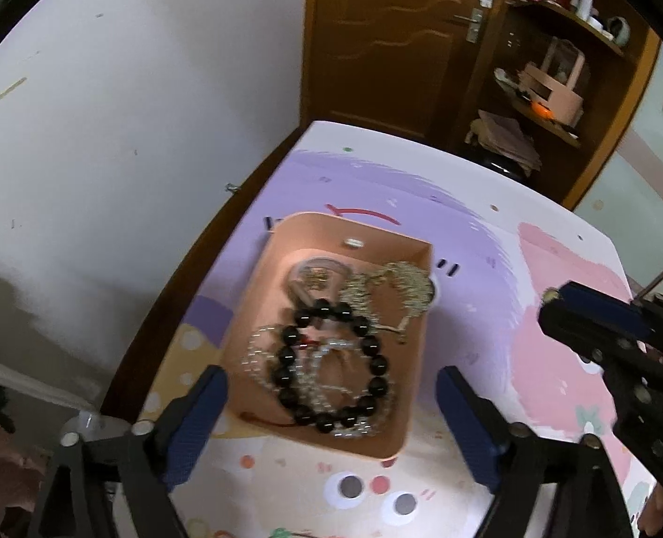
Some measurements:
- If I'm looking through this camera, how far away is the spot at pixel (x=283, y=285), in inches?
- roughly 9.8 inches
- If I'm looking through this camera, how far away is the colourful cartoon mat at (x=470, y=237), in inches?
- roughly 12.6 inches
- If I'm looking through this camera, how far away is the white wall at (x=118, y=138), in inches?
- roughly 19.7 inches
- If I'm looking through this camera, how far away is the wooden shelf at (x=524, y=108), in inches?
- roughly 26.5 inches
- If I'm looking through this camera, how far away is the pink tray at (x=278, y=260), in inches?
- roughly 9.8 inches
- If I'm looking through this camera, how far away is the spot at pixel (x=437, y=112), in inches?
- roughly 50.6 inches
